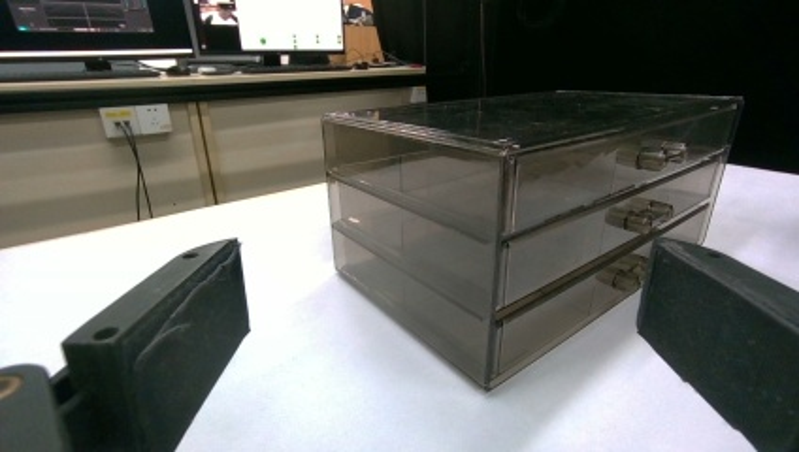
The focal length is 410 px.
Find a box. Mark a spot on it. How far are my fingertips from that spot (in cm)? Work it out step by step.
Where the fingertips would meet: pixel (434, 253), depth ≈ 11.4 cm
Box: pixel (528, 189), depth ≈ 15.2 cm
Ahead = object depth − fingertip depth = 15.2 − 11.4 = 3.8 cm
Right of the fingertips ≈ 3.8 cm
Down from the fingertips ≈ -2.1 cm
Distance = √(ahead² + right² + down²) = √(3.8² + 3.8² + (-2.1)²) = 5.8 cm
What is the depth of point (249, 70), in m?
1.14
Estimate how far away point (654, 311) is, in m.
0.08
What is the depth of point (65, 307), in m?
0.25
